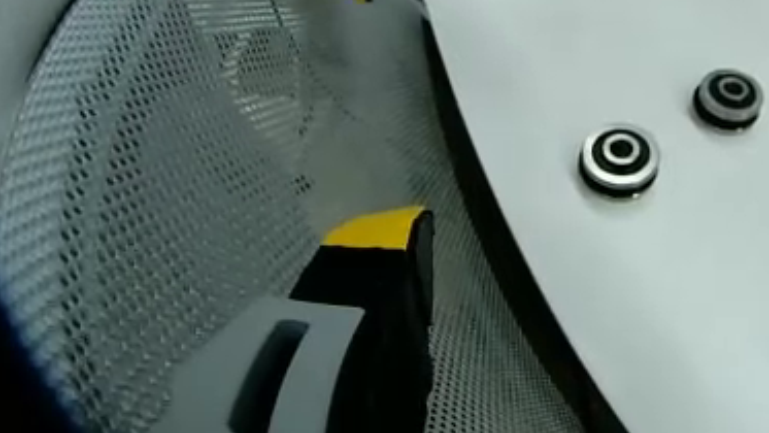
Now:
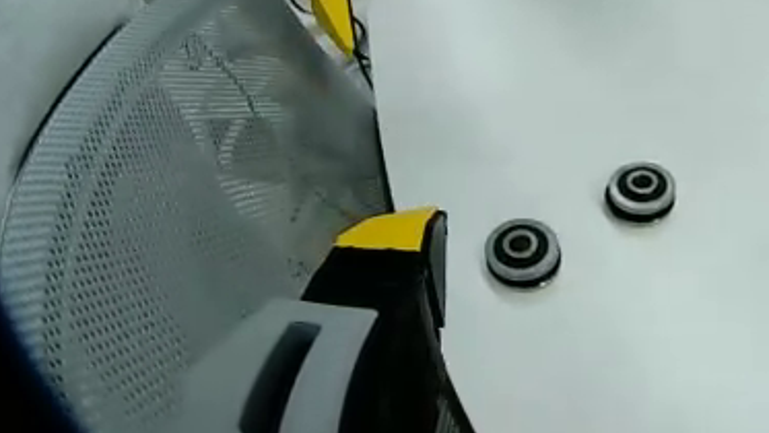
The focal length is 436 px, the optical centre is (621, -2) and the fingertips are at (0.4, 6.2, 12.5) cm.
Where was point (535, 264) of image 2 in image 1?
[633, 172]
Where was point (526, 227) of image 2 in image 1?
[622, 133]
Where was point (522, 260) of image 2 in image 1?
[619, 167]
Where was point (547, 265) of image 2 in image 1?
[643, 175]
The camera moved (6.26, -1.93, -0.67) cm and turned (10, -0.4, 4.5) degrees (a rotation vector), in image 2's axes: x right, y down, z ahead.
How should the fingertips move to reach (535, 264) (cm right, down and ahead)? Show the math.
Match in image 1: (633, 172)
Lens distortion: too large to triangulate
Estimated depth ~ 19.9 cm
Right of the camera ~ -4.6 cm
Down from the camera ~ 14.3 cm
From the fingertips = (right, down, depth) - fingertips = (-4.6, 14.3, 19.9) - (0.4, 6.2, 12.5) = (-5.0, 8.1, 7.4) cm
Would the fingertips close on that exact spot? no
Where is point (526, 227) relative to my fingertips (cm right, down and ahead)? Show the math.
Match in image 1: (622, 133)
Lens distortion: too large to triangulate
Estimated depth ~ 22.1 cm
Right of the camera ~ -5.4 cm
Down from the camera ~ 13.1 cm
From the fingertips = (right, down, depth) - fingertips = (-5.4, 13.1, 22.1) - (0.4, 6.2, 12.5) = (-5.8, 6.9, 9.6) cm
Would the fingertips close on that exact spot? no
